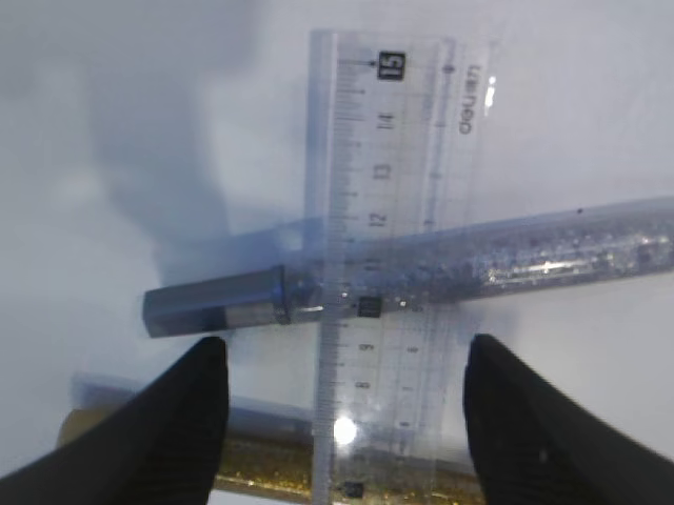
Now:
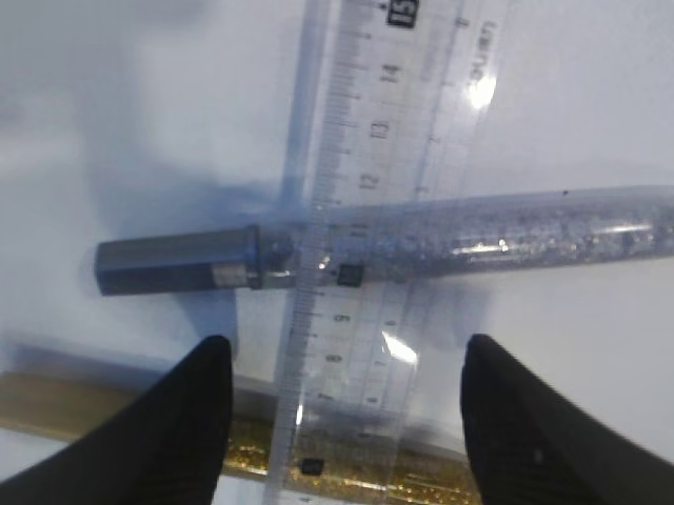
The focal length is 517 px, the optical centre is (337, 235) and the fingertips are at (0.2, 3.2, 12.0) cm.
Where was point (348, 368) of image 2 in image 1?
[377, 394]
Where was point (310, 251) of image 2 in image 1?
[329, 287]
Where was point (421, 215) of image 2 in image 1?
[431, 245]
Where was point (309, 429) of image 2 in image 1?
[346, 454]
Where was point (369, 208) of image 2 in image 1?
[380, 244]
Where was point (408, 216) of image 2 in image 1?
[418, 247]
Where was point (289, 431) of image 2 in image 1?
[327, 457]
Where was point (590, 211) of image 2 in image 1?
[601, 229]
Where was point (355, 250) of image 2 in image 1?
[372, 283]
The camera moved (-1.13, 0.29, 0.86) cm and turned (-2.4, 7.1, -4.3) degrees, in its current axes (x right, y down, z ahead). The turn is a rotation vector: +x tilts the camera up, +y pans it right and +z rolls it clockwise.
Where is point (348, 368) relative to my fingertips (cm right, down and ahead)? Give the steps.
Same point in image 1: (377, 394)
Lens distortion: small
Corrected for the turn = (377, 394) rotated by (2.4, -7.1, 4.3) degrees = (302, 371)
Parallax in x = 302 - 348 = -46 px
Pixels from centre = 302 - 337 = -35 px
Depth = (focal length * move right - pixels from centre * move ahead) / parallax = (517 * (-1.13) - (-35) * 0.86) / (-46) = (-584.21 - (-30.1)) / (-46) = -554.11 / (-46) = 12.0 cm
Right of the camera = (x - centre x) * depth / focal length = (348 - 337) * 12.0 / 517 = 0.3 cm
Down from the camera = (y - centre y) * depth / focal length = (368 - 235) * 12.0 / 517 = 3.1 cm
From the fingertips = (right, down, depth) - fingertips = (0.3, 3.1, 12.0) - (0.2, 3.2, 12.0) = (0.1, -0.1, 0.0) cm
Would closing now pinch that exact spot? yes
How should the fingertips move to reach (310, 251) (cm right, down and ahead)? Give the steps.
Same point in image 1: (329, 287)
Lens distortion: small
Corrected for the turn = (329, 287) rotated by (2.4, -7.1, 4.3) degrees = (262, 262)
Parallax in x = 262 - 310 = -48 px
Pixels from centre = 262 - 337 = -75 px
Depth = (focal length * move right - pixels from centre * move ahead) / parallax = (517 * (-1.13) - (-75) * 0.86) / (-48) = (-584.21 - (-64.5)) / (-48) = -519.71 / (-48) = 10.8 cm
Right of the camera = (x - centre x) * depth / focal length = (310 - 337) * 10.8 / 517 = -0.6 cm
Down from the camera = (y - centre y) * depth / focal length = (251 - 235) * 10.8 / 517 = 0.3 cm
From the fingertips = (right, down, depth) - fingertips = (-0.6, 0.3, 10.8) - (0.2, 3.2, 12.0) = (-0.8, -2.9, -1.2) cm
Would closing now pinch that exact spot? no
